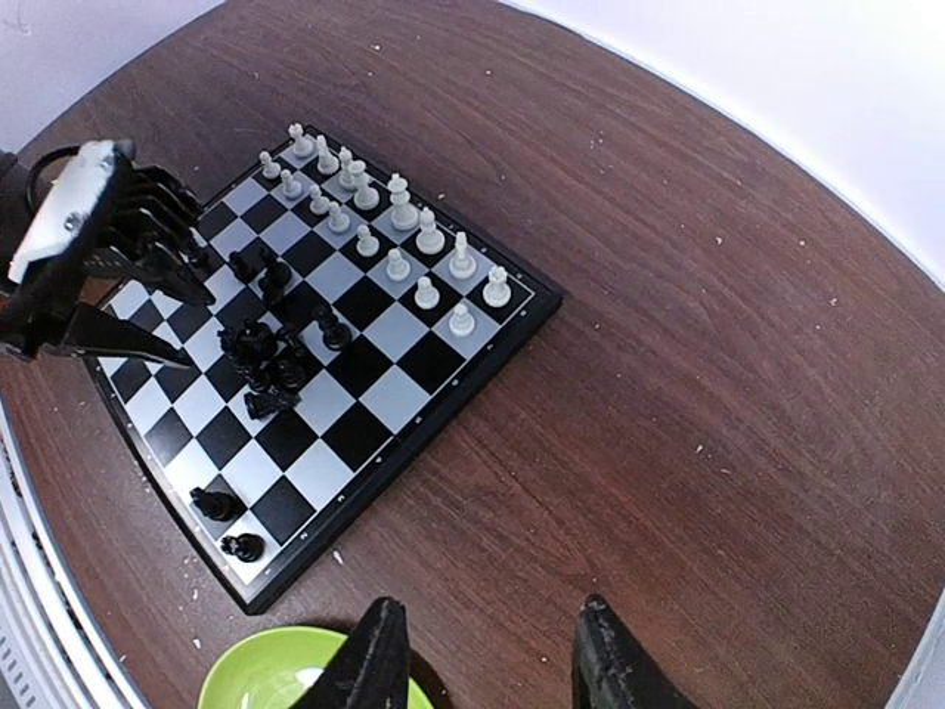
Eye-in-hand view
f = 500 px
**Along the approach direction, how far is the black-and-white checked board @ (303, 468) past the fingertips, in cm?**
~16.5 cm.

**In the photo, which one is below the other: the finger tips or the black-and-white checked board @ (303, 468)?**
The finger tips.

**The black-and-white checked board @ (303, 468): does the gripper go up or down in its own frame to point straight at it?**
Down.

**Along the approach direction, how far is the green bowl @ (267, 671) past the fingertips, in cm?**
~7.7 cm.

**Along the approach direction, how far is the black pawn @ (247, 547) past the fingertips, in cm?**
~12.1 cm.

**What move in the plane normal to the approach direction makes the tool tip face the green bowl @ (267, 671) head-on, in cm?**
Left: 12.7 cm, down: 18.0 cm.

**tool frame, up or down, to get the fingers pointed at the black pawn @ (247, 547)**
Down.

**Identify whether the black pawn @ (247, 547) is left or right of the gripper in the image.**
Left.

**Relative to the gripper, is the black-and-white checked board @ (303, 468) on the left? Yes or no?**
Yes.

